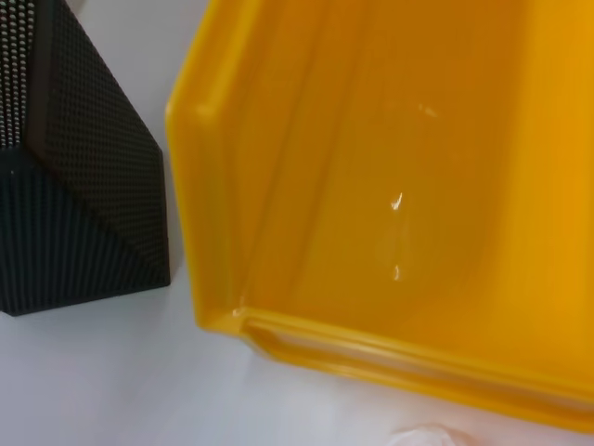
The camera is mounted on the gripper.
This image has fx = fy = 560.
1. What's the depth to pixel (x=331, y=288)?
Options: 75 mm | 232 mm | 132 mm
232 mm
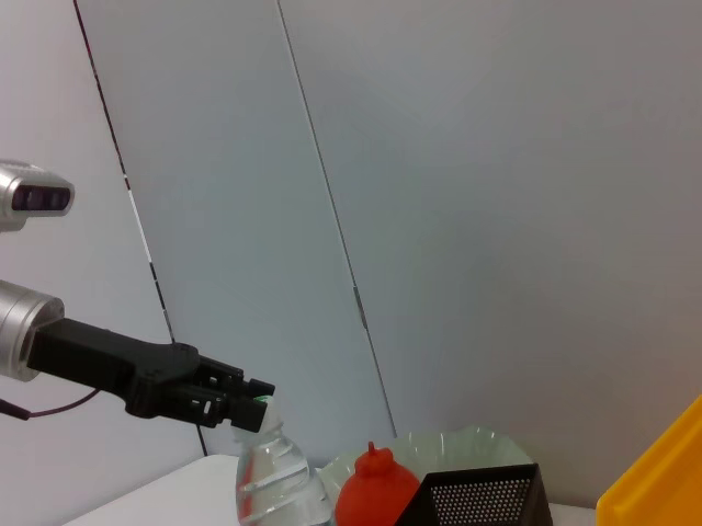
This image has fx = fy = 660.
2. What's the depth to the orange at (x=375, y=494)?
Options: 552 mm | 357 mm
552 mm
